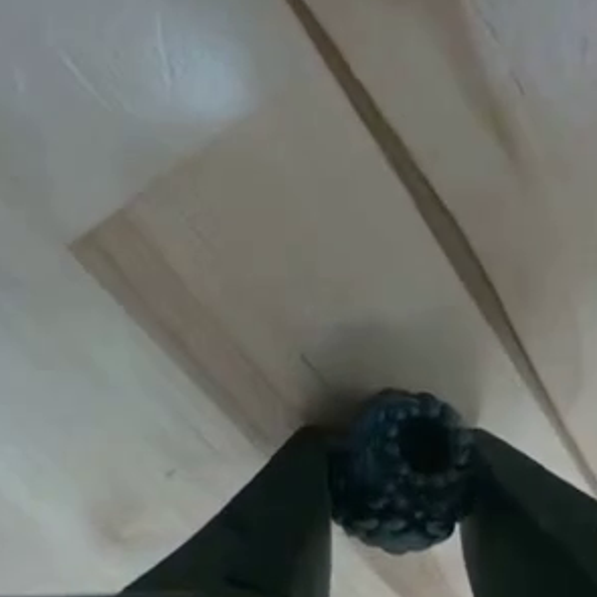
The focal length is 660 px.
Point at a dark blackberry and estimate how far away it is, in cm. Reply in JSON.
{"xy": [401, 470], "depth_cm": 9.6}
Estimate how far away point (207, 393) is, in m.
0.11
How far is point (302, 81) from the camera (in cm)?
8.6
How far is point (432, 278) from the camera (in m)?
0.10
